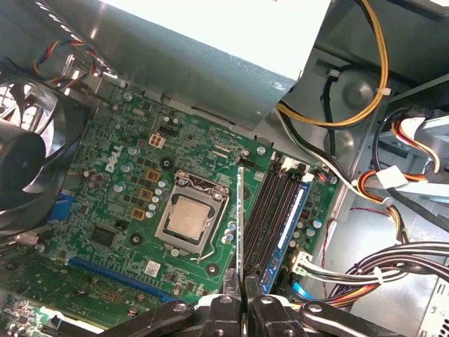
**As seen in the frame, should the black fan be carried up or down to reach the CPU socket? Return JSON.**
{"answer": "down"}

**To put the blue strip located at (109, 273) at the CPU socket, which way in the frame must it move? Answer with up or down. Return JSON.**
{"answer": "up"}

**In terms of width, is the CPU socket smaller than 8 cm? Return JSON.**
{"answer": true}

